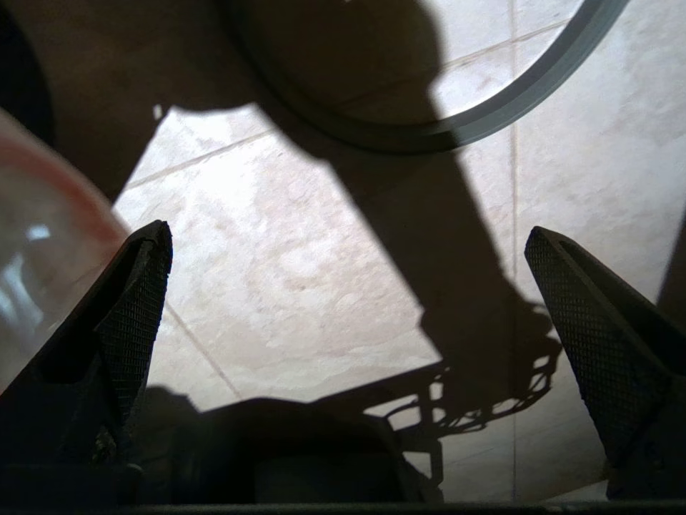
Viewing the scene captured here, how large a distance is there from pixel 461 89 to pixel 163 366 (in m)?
0.349

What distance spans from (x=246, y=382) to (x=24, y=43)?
1.125 ft

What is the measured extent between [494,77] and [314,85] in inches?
4.93

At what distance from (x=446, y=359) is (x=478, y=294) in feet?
0.335

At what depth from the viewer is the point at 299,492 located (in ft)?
1.565

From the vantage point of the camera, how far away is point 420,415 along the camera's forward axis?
0.601 metres

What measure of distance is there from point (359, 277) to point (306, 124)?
0.153 m

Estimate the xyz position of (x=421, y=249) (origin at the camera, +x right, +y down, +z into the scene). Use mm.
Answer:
(68, -7, 413)

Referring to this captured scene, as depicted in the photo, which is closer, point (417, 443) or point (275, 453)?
point (275, 453)

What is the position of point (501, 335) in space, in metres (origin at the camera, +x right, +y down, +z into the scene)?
(0.177, 0.088, 0.528)

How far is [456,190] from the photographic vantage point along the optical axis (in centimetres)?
38.0

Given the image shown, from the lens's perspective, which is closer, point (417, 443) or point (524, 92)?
point (524, 92)

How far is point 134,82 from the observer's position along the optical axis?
0.270 meters

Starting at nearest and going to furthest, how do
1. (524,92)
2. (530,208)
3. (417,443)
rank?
(524,92) → (530,208) → (417,443)

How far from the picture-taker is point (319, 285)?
41.1 centimetres

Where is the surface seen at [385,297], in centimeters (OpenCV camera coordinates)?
(4.0, 3.9, 44.2)

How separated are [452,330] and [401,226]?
0.539 ft

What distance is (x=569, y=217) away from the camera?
42.8 centimetres

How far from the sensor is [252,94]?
0.956ft

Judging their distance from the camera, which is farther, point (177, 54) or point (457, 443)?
point (457, 443)

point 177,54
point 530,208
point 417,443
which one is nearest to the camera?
point 177,54

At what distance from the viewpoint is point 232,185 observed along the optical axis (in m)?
0.328

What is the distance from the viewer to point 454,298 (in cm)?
46.6
